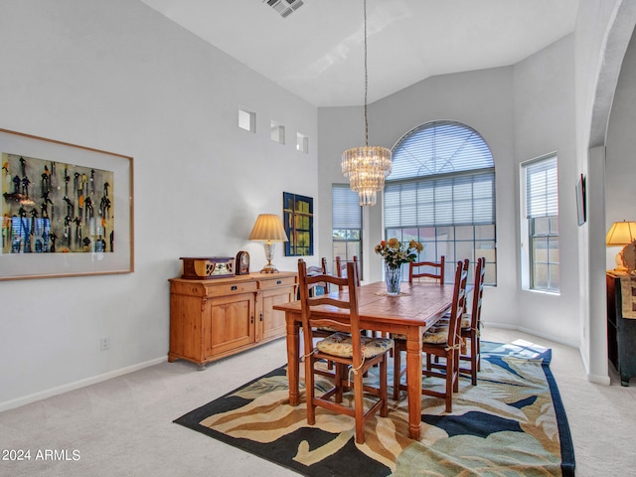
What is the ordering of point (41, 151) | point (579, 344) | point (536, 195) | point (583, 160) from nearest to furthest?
point (41, 151) → point (583, 160) → point (579, 344) → point (536, 195)

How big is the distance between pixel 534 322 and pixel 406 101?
384cm

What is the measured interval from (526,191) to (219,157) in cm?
419

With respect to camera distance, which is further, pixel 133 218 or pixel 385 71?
pixel 385 71

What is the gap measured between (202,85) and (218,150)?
75cm

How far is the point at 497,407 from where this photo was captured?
257 cm

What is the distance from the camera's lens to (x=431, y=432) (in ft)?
7.32

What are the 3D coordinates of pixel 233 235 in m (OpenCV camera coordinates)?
(-1.10, -0.05, 4.54)

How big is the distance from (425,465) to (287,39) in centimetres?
453

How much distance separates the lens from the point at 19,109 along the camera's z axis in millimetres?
2699

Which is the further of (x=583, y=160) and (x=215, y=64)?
(x=215, y=64)

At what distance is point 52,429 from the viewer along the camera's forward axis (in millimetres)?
2326

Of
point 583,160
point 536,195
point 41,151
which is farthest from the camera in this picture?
point 536,195

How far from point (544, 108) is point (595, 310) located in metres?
2.81

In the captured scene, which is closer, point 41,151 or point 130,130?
point 41,151

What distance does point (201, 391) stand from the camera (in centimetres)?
294

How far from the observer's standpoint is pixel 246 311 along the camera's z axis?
3957 millimetres

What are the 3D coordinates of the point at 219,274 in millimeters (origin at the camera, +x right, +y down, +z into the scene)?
(-1062, 389, 3758)

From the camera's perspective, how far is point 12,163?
8.80 feet

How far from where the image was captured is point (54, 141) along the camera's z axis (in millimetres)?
2896

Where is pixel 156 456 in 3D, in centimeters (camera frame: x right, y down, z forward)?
(-93, 126, 202)

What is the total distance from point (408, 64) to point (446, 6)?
121 cm

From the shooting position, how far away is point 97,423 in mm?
2396
